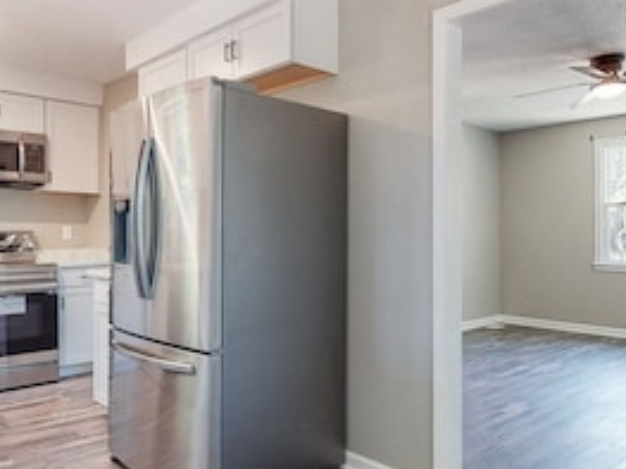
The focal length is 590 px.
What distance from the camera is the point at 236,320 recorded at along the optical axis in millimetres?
2394

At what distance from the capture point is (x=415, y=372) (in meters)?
2.61

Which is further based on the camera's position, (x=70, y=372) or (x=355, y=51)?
(x=70, y=372)

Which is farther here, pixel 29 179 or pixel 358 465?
pixel 29 179

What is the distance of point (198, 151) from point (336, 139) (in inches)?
29.1

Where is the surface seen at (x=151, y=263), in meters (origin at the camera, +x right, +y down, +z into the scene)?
(-0.72, 0.13, 2.57)

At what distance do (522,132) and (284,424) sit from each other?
18.8 ft

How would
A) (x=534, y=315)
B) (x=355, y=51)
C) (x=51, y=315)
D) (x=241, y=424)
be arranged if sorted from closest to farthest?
(x=241, y=424) < (x=355, y=51) < (x=51, y=315) < (x=534, y=315)

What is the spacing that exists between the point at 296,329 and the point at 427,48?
136 cm

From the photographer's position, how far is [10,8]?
3.27 m

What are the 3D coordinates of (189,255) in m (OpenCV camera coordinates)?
(-0.52, 0.09, 2.40)

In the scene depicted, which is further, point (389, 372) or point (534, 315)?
point (534, 315)

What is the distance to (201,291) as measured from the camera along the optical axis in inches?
92.6

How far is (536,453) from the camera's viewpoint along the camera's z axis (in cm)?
310

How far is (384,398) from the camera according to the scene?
273cm

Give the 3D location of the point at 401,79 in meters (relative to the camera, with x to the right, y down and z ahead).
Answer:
(0.39, -0.70, 2.66)

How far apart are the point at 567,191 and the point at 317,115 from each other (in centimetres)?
504

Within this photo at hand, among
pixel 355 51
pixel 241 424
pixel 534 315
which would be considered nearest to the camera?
pixel 241 424

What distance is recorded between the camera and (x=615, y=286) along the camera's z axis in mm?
6464

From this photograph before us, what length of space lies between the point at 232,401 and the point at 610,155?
225 inches

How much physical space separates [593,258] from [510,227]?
1.06 m

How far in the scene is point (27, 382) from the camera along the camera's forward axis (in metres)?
4.18

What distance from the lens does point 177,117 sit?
2442 millimetres
